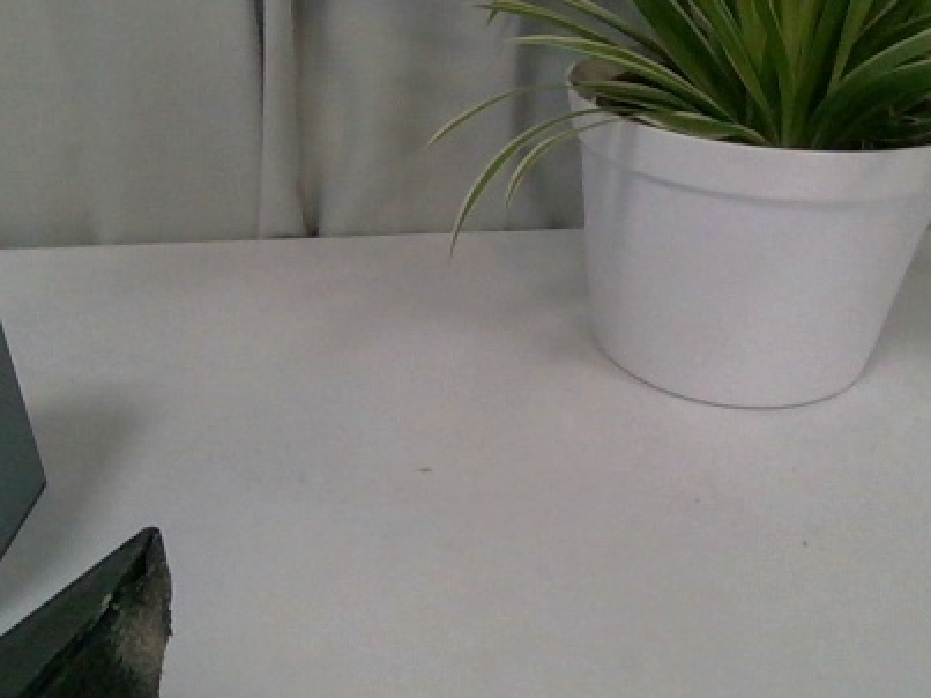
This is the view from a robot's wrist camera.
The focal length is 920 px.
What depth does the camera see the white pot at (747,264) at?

Roughly 39.4 cm from the viewpoint.

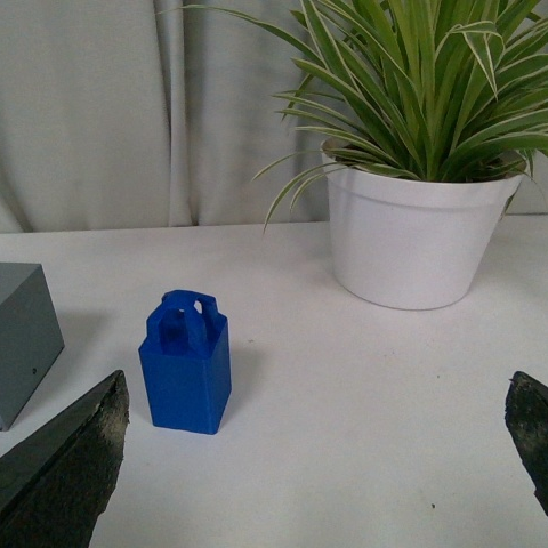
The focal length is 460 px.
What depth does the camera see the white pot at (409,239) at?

Roughly 39.5 cm from the viewpoint.

